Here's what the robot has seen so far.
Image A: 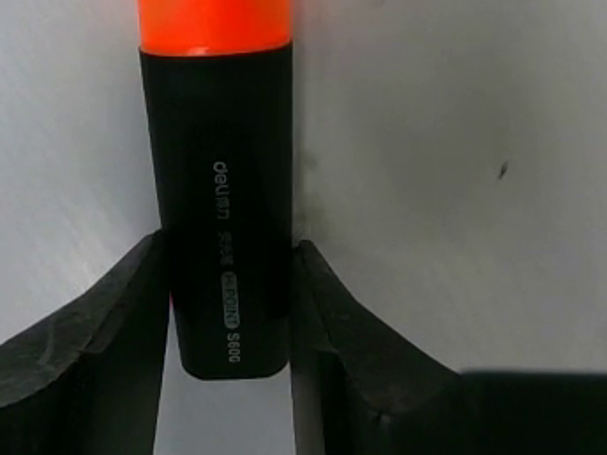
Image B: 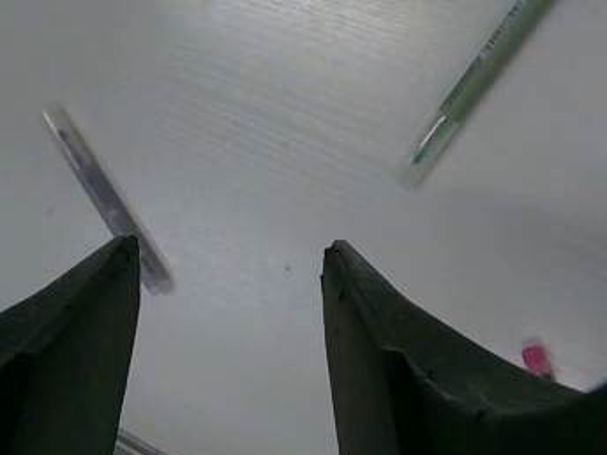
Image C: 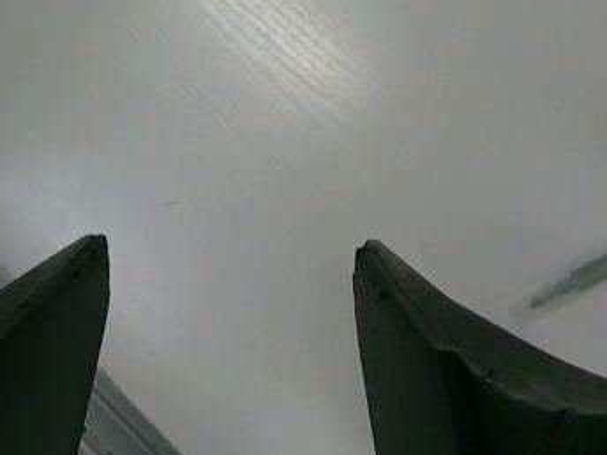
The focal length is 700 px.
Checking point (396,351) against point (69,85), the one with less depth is point (396,351).
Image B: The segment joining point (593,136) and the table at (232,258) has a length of 18.0 centimeters.
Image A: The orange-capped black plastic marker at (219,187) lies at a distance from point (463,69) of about 5.2 centimeters.
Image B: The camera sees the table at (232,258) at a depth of 36.2 centimeters.
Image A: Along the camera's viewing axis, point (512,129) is 13.9 centimeters out.
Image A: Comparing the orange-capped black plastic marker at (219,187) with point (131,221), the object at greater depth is point (131,221).
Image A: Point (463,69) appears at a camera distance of 13.3 centimeters.
